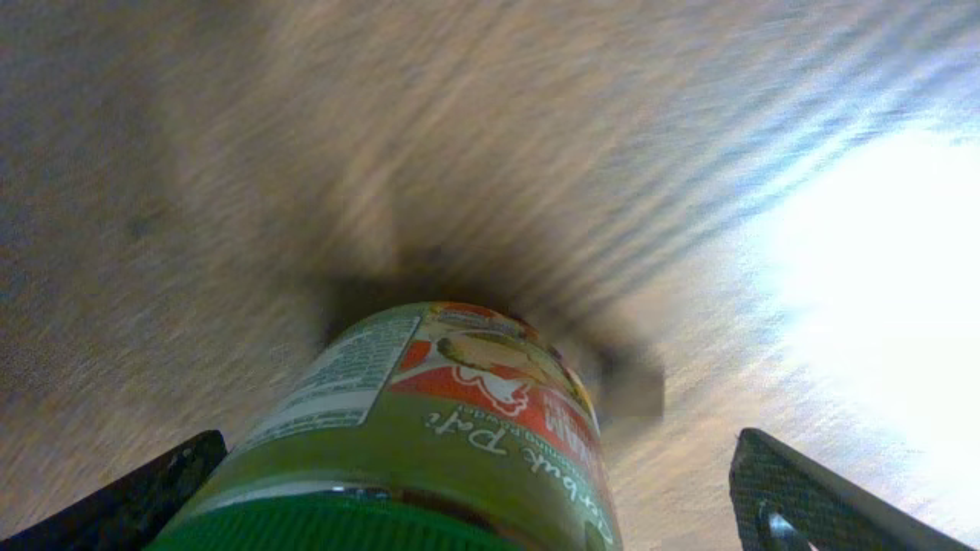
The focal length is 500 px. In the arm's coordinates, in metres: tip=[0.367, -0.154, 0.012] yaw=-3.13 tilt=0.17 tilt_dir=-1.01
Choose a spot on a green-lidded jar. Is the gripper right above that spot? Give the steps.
Green-lidded jar: pixel (423, 450)
Spot straight below the gripper: (493, 396)
Gap right in the picture: about -0.005 m
Gap up in the picture: about 0.021 m (as if seen from straight overhead; perspective puts the point's pixel below the landing spot)
Picture right, in the arm's axes = (cos(yaw), sin(yaw)) = (cos(-3.13), sin(-3.13)) = (-1.000, -0.012)
Picture up, in the arm's axes = (-sin(yaw), cos(yaw)) = (0.012, -1.000)
Move = gap right * picture right + gap up * picture up = -0.005 * (-1.000, -0.012) + 0.021 * (0.012, -1.000) = (0.005, -0.021) m
Target = tip + move = (0.367, -0.154) + (0.005, -0.021) = (0.372, -0.175) m
Length of the move = sqrt(0.005^2 + (-0.021)^2) = 0.022 m
Lined up (within 0.02 m)? 0.022 >= 0.02, so no
